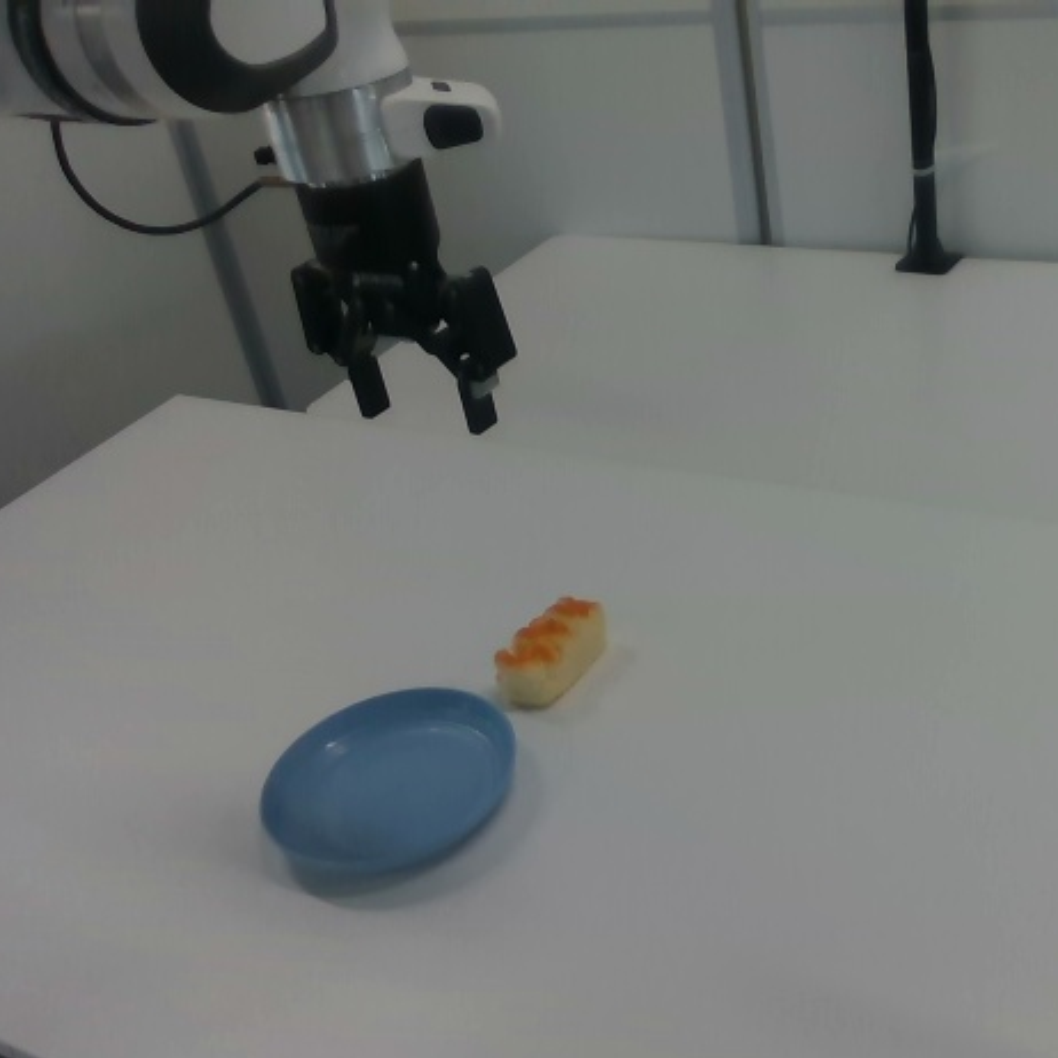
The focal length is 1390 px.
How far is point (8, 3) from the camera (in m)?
0.693
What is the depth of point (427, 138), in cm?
78.7
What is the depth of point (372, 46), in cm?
76.0
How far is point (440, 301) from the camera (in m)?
0.847
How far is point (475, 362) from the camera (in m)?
0.836
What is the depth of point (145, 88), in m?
0.678
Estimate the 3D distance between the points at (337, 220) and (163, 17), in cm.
16.3
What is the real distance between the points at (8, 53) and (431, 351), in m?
0.266
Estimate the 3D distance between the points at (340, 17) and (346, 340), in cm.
20.6
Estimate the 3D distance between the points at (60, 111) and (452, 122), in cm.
20.3
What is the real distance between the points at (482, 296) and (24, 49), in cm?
26.4
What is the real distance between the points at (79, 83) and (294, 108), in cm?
10.8
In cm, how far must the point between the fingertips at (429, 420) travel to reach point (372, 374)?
5.1
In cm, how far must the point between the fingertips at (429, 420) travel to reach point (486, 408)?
5.9
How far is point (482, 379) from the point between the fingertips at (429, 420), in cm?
6.7
